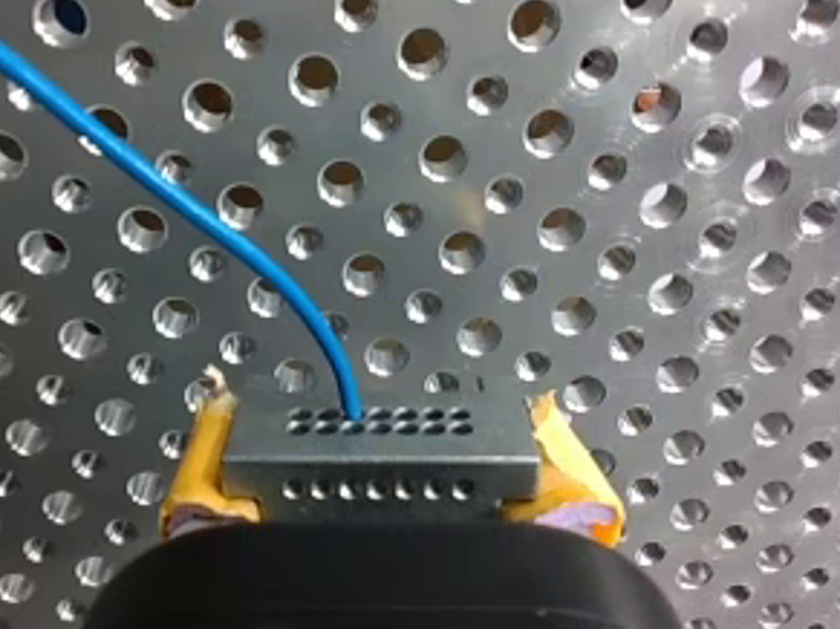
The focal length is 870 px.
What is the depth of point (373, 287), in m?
0.18
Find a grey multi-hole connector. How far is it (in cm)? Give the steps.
Pixel: (428, 463)
Edge pixels: (226, 457), (538, 457)
Size in pixels = 538 - 226 = 312 px
Real size: about 4.1 cm
Distance from the camera = focal length * real size / size in pixels = 870 * 4.1 / 312 = 11.4 cm
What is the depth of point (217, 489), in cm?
11.7
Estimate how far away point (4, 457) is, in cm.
19.3
